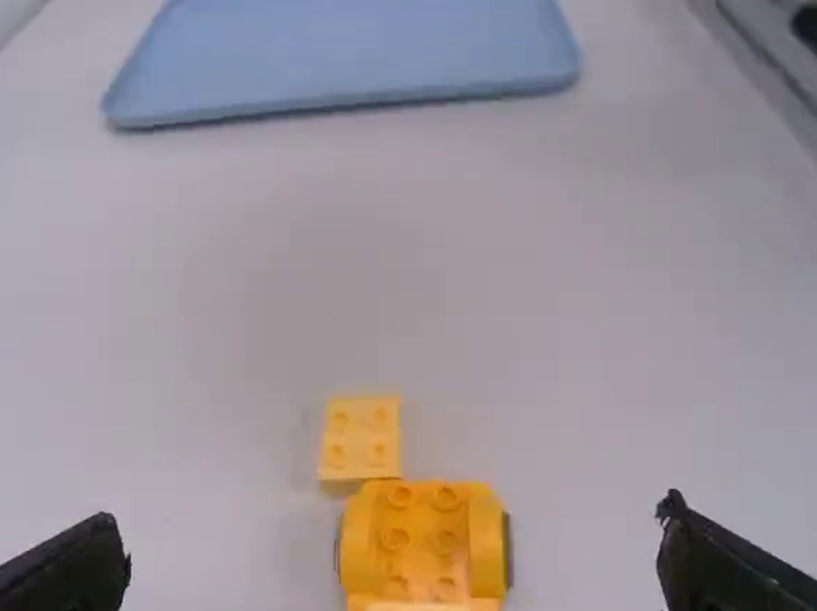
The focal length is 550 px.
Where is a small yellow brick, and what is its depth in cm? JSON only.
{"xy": [360, 440], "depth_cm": 22.7}
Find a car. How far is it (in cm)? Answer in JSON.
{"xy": [423, 555], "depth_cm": 19.2}
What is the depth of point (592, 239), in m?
0.319
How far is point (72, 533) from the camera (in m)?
0.082
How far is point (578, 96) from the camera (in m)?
0.418
